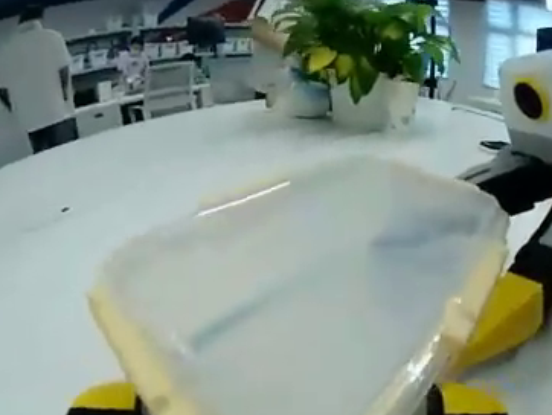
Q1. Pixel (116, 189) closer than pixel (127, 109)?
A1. Yes

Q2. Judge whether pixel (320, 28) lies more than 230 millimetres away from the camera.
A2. Yes

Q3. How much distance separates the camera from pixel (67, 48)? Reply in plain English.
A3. About 3809 millimetres.

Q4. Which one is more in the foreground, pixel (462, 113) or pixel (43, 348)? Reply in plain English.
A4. I'd say pixel (43, 348).

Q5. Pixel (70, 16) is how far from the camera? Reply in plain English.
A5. Somewhere near 3637 millimetres.

